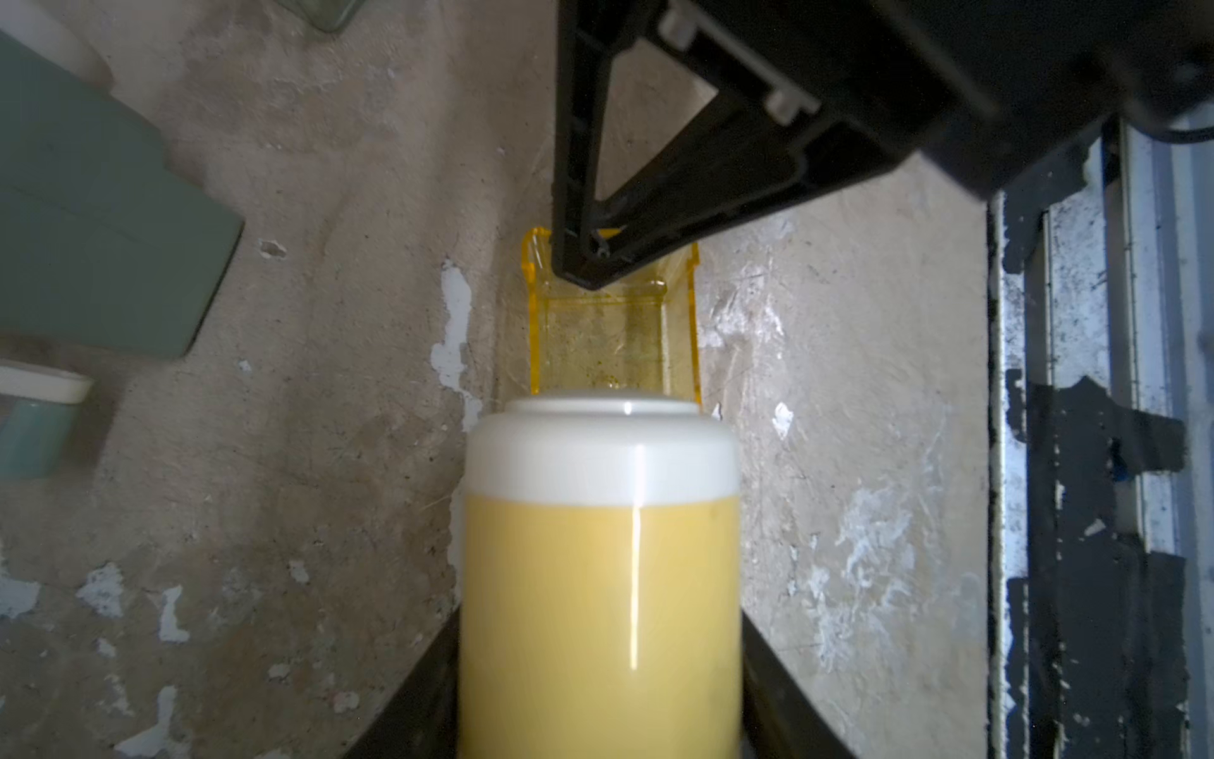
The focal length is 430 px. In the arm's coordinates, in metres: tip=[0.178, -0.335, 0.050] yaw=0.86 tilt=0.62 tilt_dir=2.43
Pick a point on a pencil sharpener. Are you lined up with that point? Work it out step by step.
Pencil sharpener: at (602, 558)
Spot straight below the gripper: (603, 561)
Offset right in the image ~ 0.000 m
Offset up in the image ~ 0.022 m
Image right, in the arm's axes = (cos(yaw), sin(yaw)) = (cos(0.86), sin(0.86)) = (0.652, 0.758)
Image up, in the arm's axes = (-sin(yaw), cos(yaw)) = (-0.758, 0.652)
Move = offset right * image right + offset up * image up = 0.000 * (0.652, 0.758) + 0.022 * (-0.758, 0.652) = (-0.017, 0.014) m
New position = tip + move = (0.178, -0.335) + (-0.017, 0.014) = (0.161, -0.321) m
Distance to move = sqrt((-0.017)**2 + 0.014**2) = 0.022 m
Lined up (within 0.02 m)? 0.022 >= 0.02, so no
